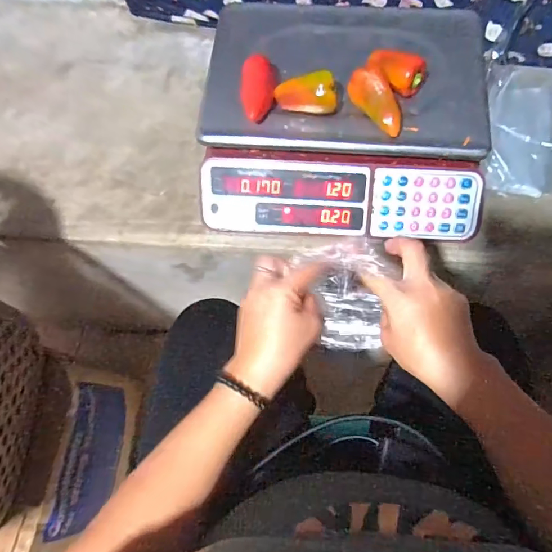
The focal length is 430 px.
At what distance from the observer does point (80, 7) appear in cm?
76.9

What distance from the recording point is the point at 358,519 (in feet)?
0.87

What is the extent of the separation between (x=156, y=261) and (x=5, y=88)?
35.6 cm

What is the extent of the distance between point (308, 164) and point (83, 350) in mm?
582

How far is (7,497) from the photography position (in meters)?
0.63

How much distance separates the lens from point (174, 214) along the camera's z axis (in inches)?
24.36

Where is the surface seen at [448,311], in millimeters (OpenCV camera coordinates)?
(144, 30, 336)

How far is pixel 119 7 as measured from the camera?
765mm

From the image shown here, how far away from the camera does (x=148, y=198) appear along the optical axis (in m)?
0.62

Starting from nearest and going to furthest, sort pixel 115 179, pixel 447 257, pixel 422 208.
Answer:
pixel 422 208 → pixel 447 257 → pixel 115 179

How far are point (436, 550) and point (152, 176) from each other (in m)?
0.56

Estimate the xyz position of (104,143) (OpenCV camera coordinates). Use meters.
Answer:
(-0.234, -0.183, 0.646)

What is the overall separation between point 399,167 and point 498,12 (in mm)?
358

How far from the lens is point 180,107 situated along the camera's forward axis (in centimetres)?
67.0

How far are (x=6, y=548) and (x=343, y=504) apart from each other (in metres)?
0.60

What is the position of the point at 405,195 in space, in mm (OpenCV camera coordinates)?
(161, -97, 513)

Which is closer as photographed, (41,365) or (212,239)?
(212,239)

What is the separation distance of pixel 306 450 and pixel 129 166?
46.9 centimetres

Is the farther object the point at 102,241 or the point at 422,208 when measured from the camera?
the point at 102,241

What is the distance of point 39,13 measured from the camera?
2.510 feet

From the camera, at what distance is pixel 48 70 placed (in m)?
0.72

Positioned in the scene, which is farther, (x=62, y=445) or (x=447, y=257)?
(x=62, y=445)

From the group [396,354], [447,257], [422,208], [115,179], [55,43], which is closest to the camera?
[396,354]
